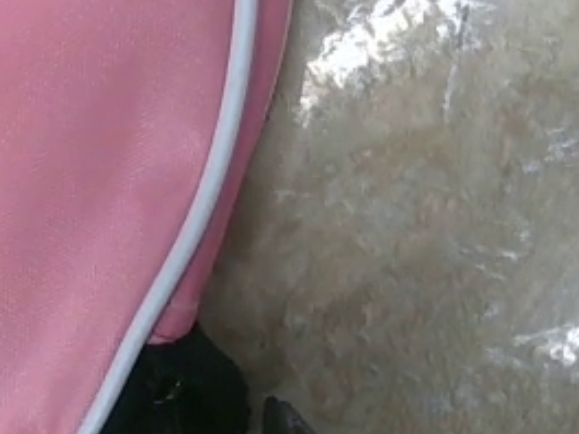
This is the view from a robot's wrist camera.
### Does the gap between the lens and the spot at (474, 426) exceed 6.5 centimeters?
Yes.

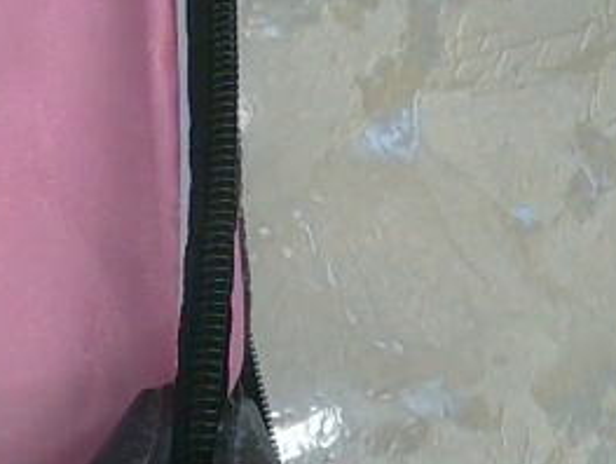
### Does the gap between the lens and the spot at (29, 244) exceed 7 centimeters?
Yes.

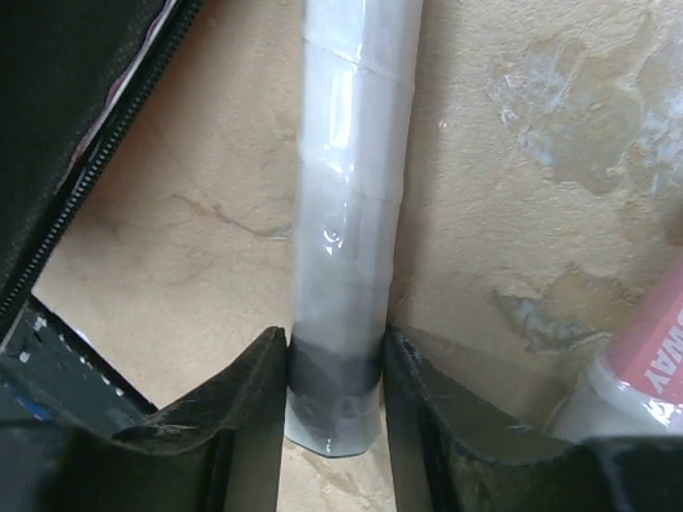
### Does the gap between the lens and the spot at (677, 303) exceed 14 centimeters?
No.

